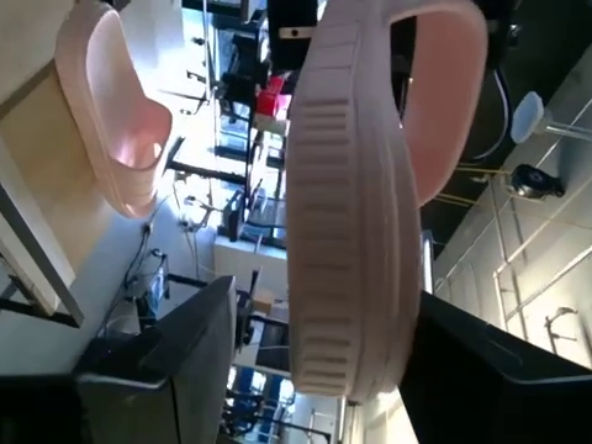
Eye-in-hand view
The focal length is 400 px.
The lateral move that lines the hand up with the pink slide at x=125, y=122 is 17.1cm to the left.
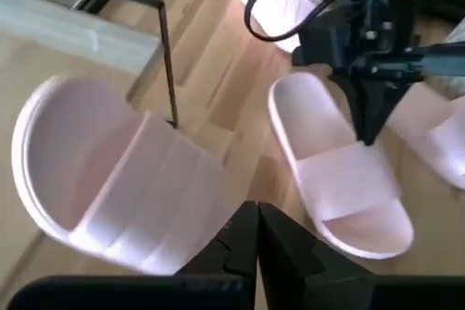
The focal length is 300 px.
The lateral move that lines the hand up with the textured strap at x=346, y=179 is 10.4cm to the right.
